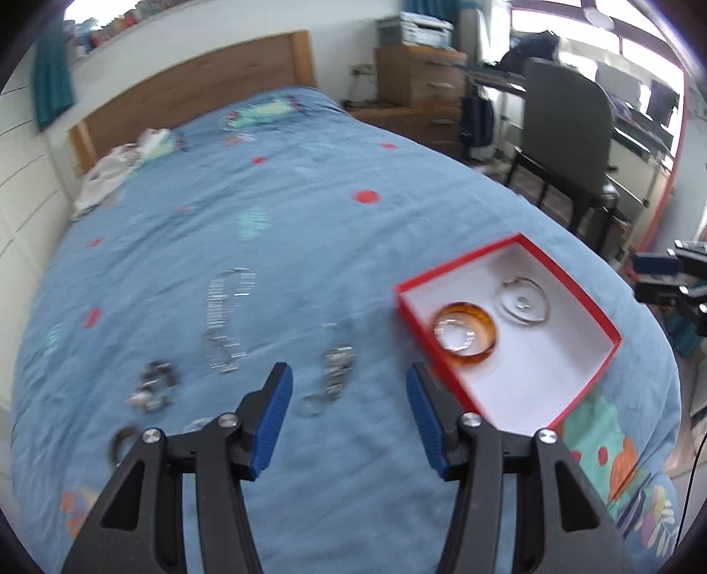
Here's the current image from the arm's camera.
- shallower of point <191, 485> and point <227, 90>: point <191, 485>
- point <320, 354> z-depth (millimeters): 264
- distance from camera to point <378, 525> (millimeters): 160
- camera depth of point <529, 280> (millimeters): 296
